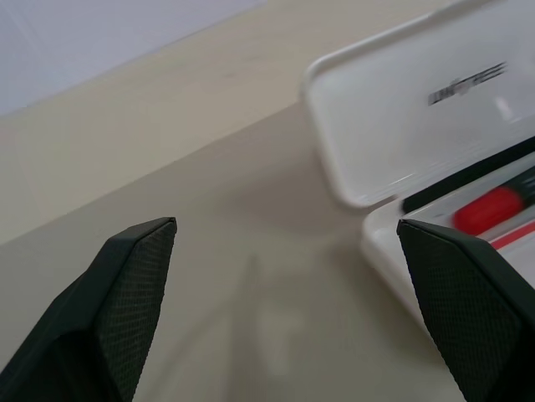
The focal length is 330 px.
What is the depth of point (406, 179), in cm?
18.3
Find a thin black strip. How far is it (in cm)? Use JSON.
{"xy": [486, 167], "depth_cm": 17.8}
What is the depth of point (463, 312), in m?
0.072
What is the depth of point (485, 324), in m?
0.065
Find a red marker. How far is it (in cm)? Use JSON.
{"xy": [510, 198], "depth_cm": 17.3}
